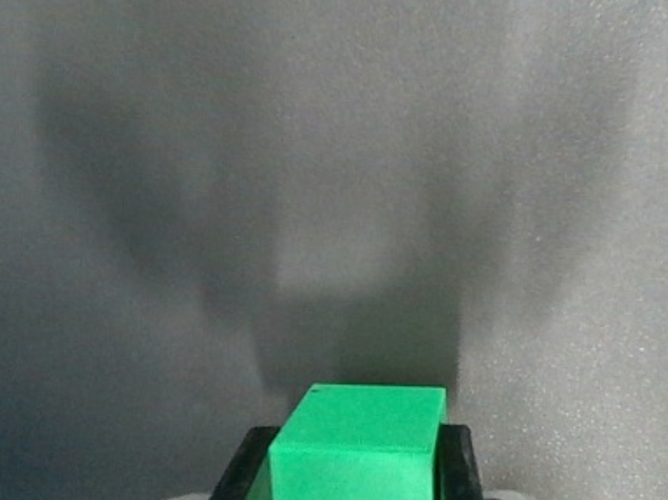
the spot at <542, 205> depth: 15.9 centimeters
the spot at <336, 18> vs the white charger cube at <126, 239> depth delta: not visible
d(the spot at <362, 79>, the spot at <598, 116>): 5.6 centimeters
